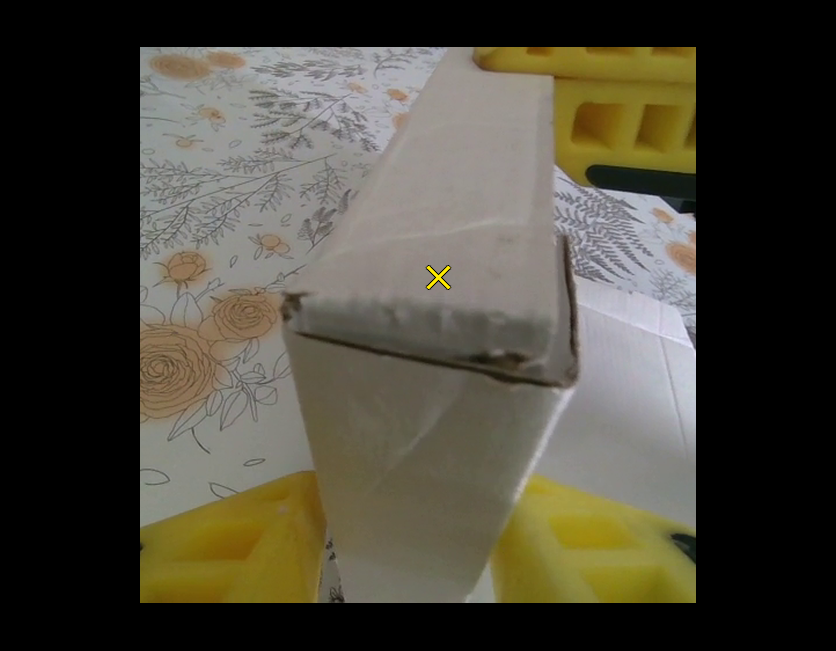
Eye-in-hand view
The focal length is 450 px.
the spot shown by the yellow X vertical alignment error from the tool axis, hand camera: up 0.06 m
